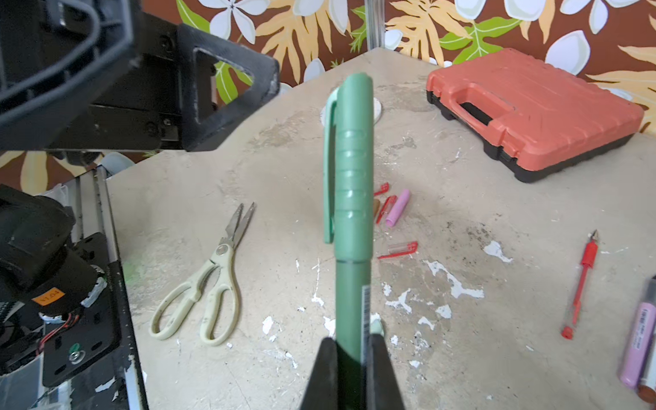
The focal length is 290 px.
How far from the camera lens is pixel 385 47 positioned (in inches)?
31.86

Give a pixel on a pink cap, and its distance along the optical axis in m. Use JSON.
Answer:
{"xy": [398, 208], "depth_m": 0.378}

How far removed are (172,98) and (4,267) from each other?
0.263 metres

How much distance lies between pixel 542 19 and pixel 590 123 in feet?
0.763

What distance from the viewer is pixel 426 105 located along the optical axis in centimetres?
55.0

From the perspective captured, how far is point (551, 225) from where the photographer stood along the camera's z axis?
337mm

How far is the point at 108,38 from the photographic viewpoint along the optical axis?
0.086 meters

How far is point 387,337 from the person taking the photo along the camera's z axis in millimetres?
295

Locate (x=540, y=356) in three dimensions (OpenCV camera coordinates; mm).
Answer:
(194, 130, 258)

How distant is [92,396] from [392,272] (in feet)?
1.088

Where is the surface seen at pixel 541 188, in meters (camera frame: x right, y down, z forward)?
(0.291, -0.021, 0.373)

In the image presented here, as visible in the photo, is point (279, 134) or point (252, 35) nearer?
point (279, 134)

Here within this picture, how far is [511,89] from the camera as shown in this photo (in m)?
0.434

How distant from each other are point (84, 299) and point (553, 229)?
0.571 m

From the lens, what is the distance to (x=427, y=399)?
25.6cm

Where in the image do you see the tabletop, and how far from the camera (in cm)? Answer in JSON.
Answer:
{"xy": [512, 225], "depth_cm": 34.7}

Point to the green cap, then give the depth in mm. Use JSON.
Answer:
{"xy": [350, 158], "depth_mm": 90}

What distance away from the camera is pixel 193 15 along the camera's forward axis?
0.555m

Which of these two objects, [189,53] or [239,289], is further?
[239,289]

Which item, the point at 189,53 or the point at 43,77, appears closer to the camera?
the point at 43,77
